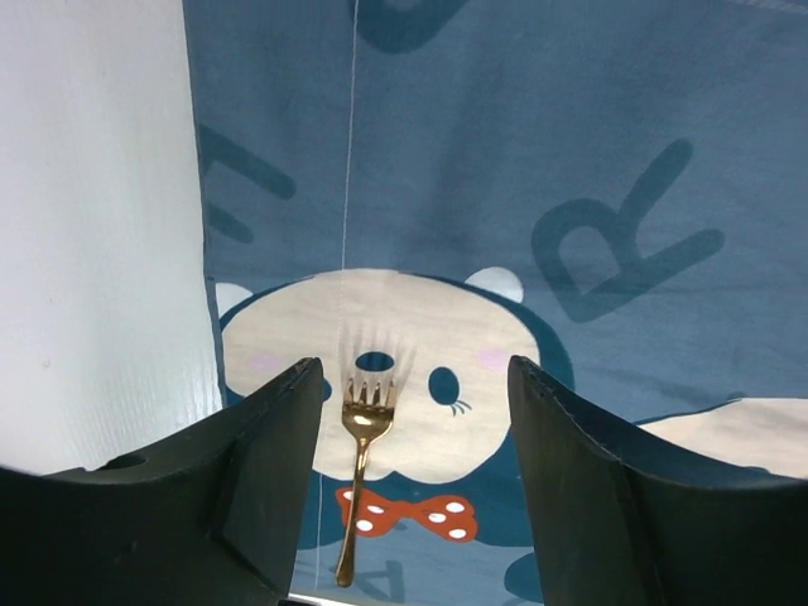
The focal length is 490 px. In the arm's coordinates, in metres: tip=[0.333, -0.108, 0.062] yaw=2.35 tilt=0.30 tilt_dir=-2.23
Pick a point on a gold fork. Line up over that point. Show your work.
Gold fork: at (366, 419)
Where the gripper would land: (419, 294)
Gap right in the picture ~ -0.024 m
Gap up in the picture ~ -0.069 m
Picture right, in the arm's axes = (cos(yaw), sin(yaw)) = (cos(2.35), sin(2.35)) = (-0.703, 0.711)
Picture up, in the arm's axes = (-sin(yaw), cos(yaw)) = (-0.711, -0.703)
Move = gap right * picture right + gap up * picture up = -0.024 * (-0.703, 0.711) + (-0.069) * (-0.711, -0.703) = (0.066, 0.031) m
New position = tip + move = (0.333, -0.108) + (0.066, 0.031) = (0.399, -0.077) m
Distance to move = sqrt(0.066**2 + 0.031**2) = 0.073 m
Lined up before the move (within 0.02 m)? 0.073 >= 0.02, so no
